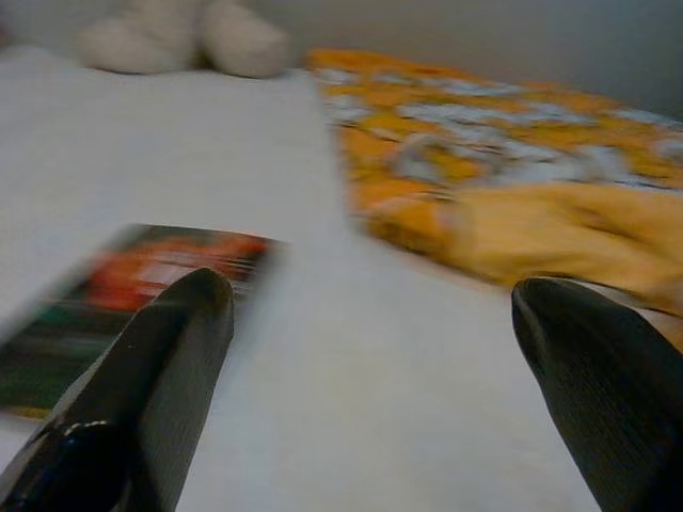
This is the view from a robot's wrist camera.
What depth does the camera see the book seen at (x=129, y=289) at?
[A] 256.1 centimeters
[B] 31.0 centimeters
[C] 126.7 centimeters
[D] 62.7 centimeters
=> [B] 31.0 centimeters
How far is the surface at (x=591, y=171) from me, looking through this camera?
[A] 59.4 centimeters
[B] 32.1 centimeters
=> [A] 59.4 centimeters
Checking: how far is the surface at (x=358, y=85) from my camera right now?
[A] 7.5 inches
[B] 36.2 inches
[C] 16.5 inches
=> [B] 36.2 inches
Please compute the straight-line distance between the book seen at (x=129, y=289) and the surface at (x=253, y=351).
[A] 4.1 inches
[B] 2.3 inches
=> [A] 4.1 inches
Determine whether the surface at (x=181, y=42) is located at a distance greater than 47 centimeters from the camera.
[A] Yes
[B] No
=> [A] Yes
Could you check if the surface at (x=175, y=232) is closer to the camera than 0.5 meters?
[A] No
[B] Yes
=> [B] Yes
